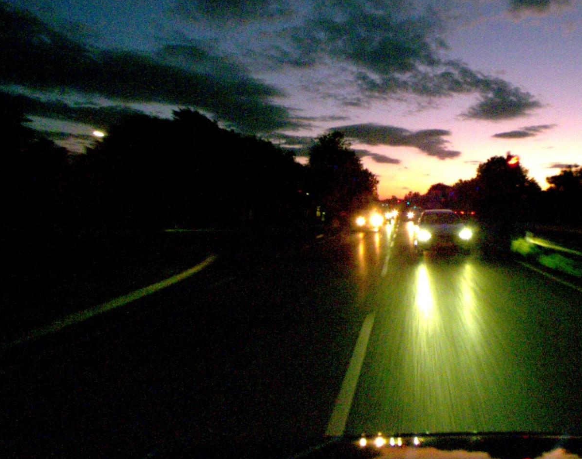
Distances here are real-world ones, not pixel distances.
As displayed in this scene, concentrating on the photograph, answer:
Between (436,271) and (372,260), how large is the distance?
358 centimetres

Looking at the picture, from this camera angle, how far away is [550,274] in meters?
8.52

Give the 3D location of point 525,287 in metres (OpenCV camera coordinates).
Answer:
(4.48, 1.16, 7.73)

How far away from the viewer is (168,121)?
178 feet

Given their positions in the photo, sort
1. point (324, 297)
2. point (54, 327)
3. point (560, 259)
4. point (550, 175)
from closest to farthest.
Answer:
point (54, 327), point (324, 297), point (560, 259), point (550, 175)

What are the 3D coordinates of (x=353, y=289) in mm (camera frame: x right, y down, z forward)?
(1311, 1243, 9123)

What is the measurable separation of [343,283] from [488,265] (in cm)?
413

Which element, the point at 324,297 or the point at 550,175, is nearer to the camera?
the point at 324,297

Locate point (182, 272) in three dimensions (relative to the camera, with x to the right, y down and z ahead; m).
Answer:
(-2.52, 1.08, 12.40)

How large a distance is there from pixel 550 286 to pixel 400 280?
10.7ft

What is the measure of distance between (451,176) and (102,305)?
3549 cm

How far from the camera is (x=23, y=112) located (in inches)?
2349

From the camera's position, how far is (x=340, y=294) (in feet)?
28.6

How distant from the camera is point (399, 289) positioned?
866 cm

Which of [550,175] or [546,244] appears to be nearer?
[546,244]

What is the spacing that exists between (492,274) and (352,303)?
3.93 m

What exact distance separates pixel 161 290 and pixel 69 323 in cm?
288

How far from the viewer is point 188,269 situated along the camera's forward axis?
1228 centimetres

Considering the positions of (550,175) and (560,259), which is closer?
(560,259)

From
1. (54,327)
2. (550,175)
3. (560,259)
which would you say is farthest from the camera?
(550,175)

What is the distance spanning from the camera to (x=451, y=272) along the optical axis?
1017cm

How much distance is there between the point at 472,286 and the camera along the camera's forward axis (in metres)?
8.28

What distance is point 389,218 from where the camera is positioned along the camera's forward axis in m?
45.9
